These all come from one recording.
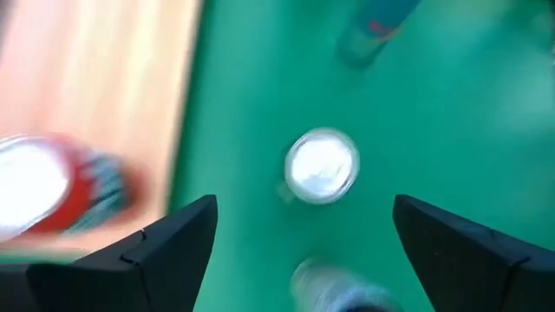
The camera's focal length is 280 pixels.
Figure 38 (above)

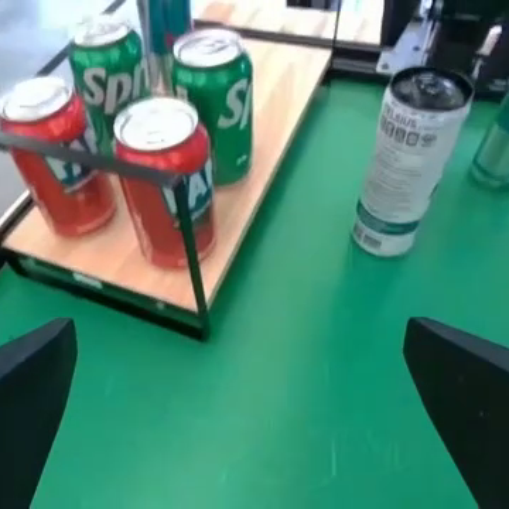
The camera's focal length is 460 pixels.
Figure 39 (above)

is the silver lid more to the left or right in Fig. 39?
left

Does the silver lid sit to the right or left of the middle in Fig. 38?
left

